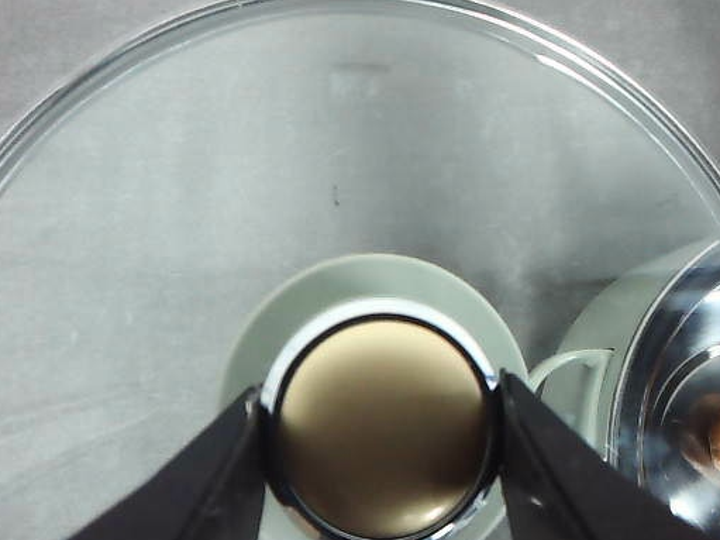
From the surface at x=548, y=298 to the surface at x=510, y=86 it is 6 in.
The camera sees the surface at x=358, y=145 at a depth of 18 in.
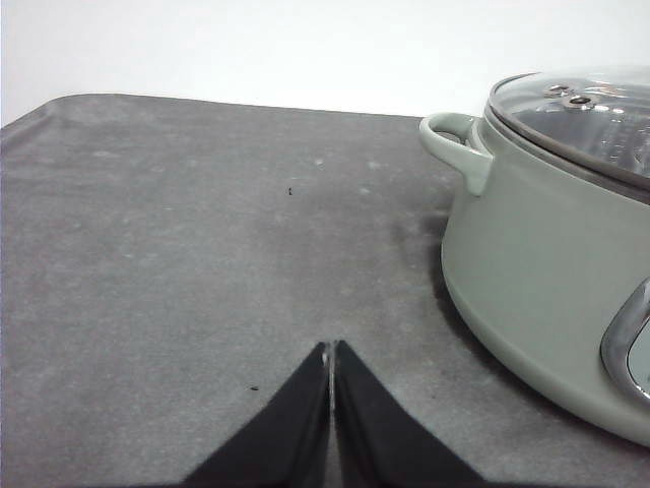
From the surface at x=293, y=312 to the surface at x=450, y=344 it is 4 in.
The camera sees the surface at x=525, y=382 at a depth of 10 in.
